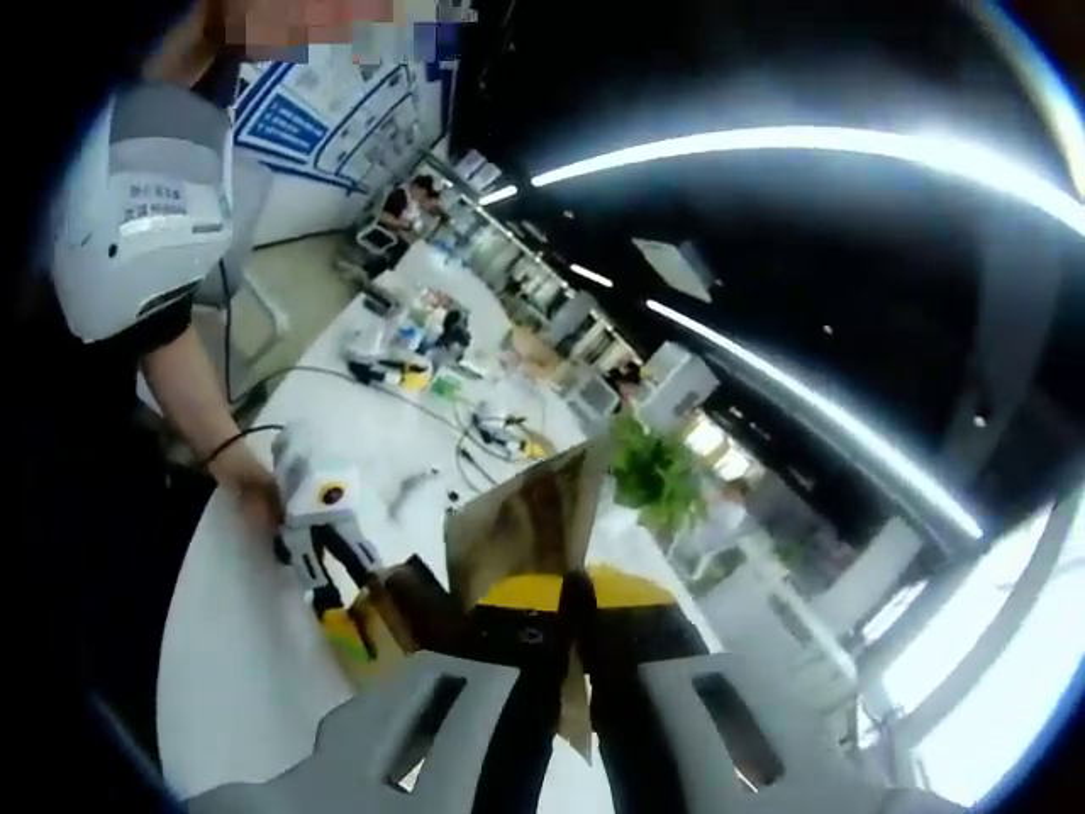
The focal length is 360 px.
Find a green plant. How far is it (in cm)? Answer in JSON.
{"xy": [653, 467], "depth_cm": 89.2}
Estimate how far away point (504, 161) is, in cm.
467.4
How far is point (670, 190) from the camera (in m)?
2.975
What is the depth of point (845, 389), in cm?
307.0
